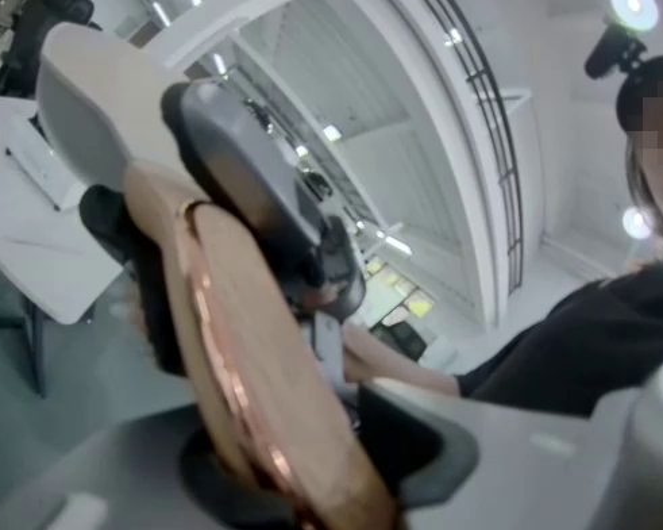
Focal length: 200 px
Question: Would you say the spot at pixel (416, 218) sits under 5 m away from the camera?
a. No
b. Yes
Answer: b

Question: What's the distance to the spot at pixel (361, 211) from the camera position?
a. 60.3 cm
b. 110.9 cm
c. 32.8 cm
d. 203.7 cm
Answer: d

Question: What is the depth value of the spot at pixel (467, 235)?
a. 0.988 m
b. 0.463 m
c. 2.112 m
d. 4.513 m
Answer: c

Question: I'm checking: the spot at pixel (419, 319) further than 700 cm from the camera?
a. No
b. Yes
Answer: a

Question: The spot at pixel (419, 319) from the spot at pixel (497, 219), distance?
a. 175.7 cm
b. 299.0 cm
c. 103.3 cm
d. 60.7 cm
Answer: b

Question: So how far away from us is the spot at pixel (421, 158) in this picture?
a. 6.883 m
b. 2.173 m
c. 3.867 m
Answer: b

